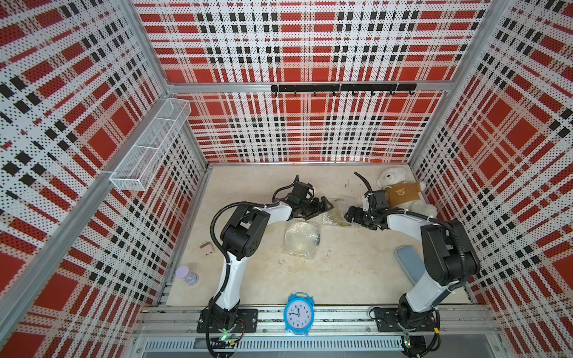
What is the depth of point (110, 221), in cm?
65.5
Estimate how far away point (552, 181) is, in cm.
57.8
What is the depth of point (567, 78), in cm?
54.6
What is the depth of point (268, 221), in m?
0.591
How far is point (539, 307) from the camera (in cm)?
61.3
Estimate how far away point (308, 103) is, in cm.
100.1
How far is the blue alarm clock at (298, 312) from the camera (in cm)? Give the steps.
Real span ≈ 10.3 cm
Edge pixels: (283, 312), (314, 312)
Span in pixels = 314 - 283 = 31 px
Focal length ≈ 220 px
Distance = focal length * real span / span in pixels = 220 * 10.3 / 31 = 73.1 cm
